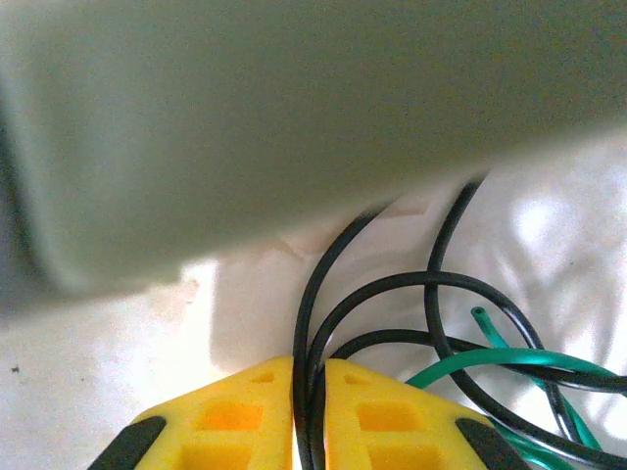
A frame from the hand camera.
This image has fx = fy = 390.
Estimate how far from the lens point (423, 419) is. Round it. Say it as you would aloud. Seven centimetres.
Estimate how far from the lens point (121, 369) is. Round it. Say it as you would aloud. Nine centimetres.
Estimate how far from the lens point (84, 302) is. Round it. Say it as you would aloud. Nine centimetres.
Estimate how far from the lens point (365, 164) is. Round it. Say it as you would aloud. Ten centimetres.
